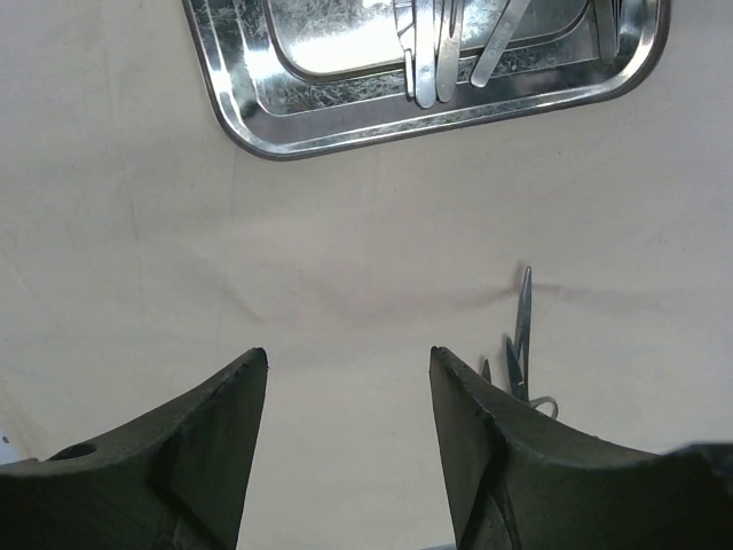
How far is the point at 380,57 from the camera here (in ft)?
0.770

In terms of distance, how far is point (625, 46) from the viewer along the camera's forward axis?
24.5cm

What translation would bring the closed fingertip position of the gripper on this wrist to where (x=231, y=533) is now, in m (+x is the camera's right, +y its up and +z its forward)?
(-0.026, -0.037, -0.042)

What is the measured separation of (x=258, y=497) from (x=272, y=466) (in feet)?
0.106

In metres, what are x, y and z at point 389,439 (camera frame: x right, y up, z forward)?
(0.012, -0.120, 0.332)

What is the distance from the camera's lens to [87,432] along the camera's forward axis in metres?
0.301

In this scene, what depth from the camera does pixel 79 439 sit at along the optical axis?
302 mm

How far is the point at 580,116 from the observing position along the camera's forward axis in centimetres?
25.8

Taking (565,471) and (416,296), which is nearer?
(565,471)

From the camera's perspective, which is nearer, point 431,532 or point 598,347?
point 598,347

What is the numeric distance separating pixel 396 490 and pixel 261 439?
0.116 metres

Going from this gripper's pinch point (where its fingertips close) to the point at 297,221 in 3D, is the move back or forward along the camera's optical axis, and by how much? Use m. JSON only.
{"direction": "forward", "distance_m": 0.115}

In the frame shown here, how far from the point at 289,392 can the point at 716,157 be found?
1.033 feet

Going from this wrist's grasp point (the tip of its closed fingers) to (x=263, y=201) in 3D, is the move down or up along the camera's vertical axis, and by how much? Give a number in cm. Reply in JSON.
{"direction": "up", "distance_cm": 6.9}

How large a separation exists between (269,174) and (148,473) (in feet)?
0.677

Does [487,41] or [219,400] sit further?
[487,41]

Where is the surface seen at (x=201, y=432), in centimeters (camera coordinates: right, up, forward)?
(-3.4, -3.0, 8.6)

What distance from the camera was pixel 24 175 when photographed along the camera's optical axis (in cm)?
23.7

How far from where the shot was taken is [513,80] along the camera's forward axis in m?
0.245

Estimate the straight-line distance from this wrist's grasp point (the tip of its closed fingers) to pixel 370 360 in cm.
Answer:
15.9

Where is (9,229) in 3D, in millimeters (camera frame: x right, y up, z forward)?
(-203, 27, 246)

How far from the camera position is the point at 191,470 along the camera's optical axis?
0.269 feet

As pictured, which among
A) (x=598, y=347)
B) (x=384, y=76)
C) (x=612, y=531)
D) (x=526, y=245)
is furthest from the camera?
(x=598, y=347)

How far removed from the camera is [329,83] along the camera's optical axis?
237 millimetres

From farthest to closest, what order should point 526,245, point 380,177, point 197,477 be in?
point 526,245
point 380,177
point 197,477

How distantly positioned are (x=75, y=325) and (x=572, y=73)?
0.329m

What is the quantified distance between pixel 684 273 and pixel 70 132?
387 mm
